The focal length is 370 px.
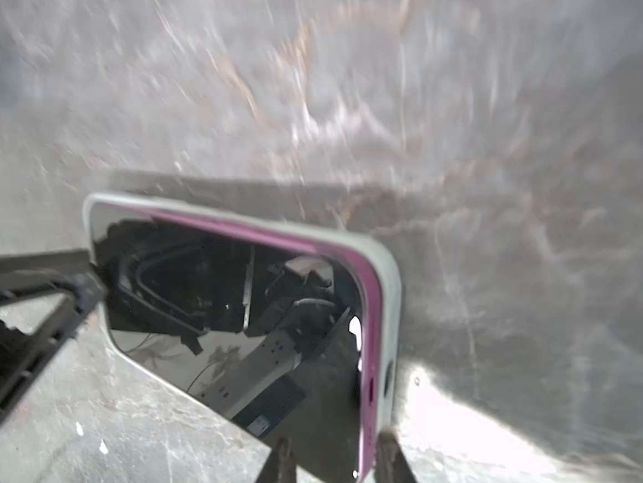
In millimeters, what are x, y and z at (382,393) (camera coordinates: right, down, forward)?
(18, 42, 110)

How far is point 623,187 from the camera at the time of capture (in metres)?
0.07

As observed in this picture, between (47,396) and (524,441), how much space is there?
1.042 feet

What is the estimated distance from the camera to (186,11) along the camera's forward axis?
0.13 metres

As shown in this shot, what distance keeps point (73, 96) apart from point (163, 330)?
0.377 feet

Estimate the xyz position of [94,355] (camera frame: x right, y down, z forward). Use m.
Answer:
(-0.133, 0.063, 0.225)

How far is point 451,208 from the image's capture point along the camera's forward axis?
95 millimetres

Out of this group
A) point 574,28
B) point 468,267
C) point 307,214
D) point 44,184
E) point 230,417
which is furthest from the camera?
point 44,184

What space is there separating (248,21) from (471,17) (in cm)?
6.9

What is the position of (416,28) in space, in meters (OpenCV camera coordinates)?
(0.024, -0.049, 0.092)

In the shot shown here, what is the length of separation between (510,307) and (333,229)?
53 millimetres

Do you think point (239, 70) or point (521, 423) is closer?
point (521, 423)

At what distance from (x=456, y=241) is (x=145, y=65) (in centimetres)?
13.4

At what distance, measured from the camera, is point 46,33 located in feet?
0.61

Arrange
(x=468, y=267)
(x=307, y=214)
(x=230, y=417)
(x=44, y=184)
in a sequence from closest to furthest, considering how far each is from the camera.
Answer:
(x=468, y=267) < (x=307, y=214) < (x=230, y=417) < (x=44, y=184)

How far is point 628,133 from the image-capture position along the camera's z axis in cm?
7.4

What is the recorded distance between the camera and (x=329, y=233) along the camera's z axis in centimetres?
11.6

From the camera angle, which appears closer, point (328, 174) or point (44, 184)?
point (328, 174)

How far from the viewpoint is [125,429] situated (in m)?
0.22

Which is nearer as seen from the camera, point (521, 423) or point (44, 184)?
point (521, 423)

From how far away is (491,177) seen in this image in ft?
0.29

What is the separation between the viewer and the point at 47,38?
187 millimetres

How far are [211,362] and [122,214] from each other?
6.9cm
